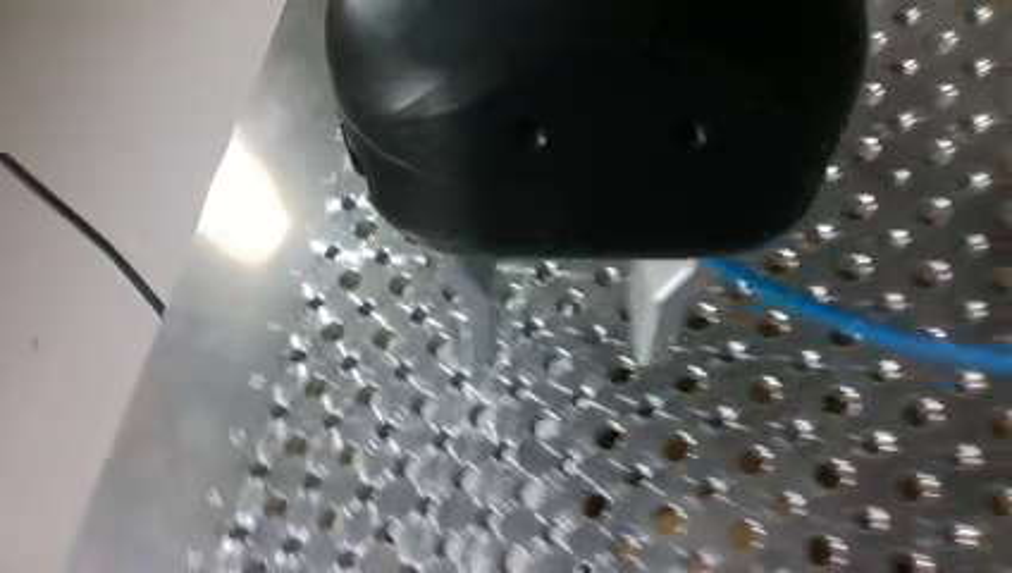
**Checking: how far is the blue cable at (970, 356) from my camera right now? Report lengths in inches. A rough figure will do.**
8

